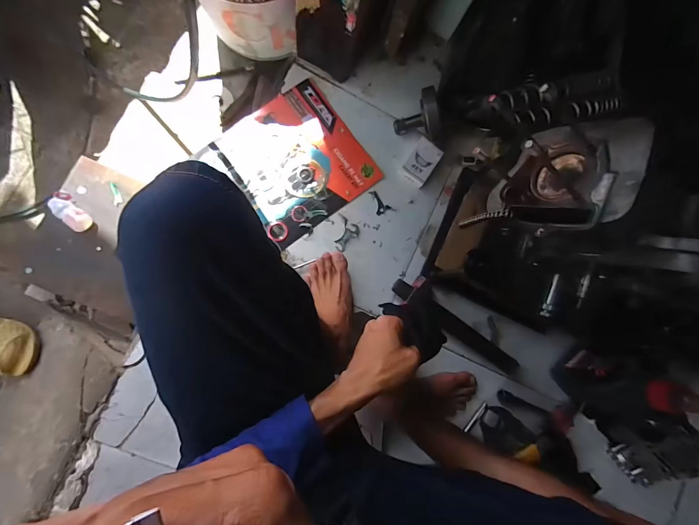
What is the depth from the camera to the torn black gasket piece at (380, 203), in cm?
67.2
